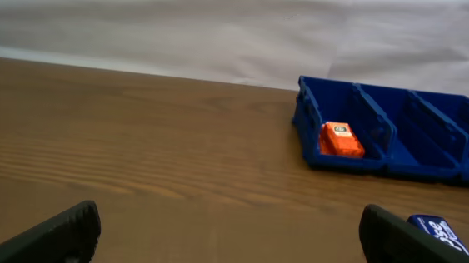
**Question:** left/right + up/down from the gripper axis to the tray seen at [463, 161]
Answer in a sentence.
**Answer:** The in-plane displacement from the gripper axis to the tray seen at [463, 161] amounts to 11.9 in to the right and 5.2 in down.

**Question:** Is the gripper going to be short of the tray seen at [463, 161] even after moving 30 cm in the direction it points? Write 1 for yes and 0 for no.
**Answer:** 0

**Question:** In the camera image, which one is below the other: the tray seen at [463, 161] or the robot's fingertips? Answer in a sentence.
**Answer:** In the camera image, the robot's fingertips are below the tray seen at [463, 161].

